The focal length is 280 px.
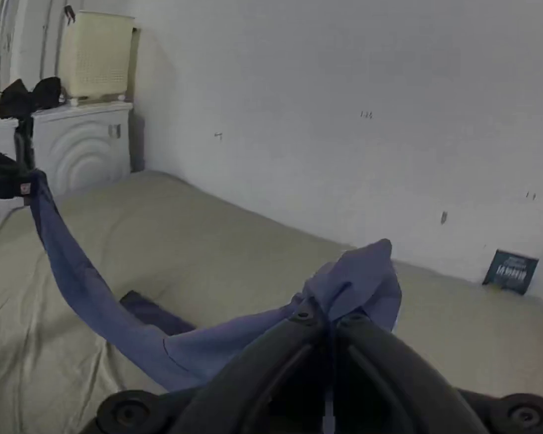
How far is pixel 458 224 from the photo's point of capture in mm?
793

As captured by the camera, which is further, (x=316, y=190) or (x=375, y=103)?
(x=316, y=190)

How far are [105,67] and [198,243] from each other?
1161 millimetres

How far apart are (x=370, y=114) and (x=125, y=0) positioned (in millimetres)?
1825

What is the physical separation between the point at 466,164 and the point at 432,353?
0.576m

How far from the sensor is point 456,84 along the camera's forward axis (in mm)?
651

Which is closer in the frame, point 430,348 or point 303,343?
point 303,343

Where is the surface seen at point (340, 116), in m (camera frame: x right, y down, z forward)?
(0.229, -0.342, 0.895)

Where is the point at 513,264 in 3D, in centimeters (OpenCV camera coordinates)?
(81.1, 19.7, 71.6)

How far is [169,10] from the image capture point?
46.62 inches

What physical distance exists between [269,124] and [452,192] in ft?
2.358

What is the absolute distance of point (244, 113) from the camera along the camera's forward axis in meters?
1.110

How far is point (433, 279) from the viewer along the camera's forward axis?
810mm

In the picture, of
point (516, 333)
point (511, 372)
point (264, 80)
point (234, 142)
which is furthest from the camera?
point (234, 142)

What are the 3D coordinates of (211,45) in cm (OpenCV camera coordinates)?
(-30.5, -74.4, 110.0)

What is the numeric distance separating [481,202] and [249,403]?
0.950m

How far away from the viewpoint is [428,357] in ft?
1.711

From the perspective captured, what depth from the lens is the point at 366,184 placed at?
92.6 cm

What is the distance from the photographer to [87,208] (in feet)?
3.272

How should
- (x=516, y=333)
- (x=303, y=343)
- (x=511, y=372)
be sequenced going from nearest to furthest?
(x=303, y=343)
(x=511, y=372)
(x=516, y=333)

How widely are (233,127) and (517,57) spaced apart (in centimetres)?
109.9

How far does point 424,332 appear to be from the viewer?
0.595m

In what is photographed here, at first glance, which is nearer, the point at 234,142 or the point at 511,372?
the point at 511,372
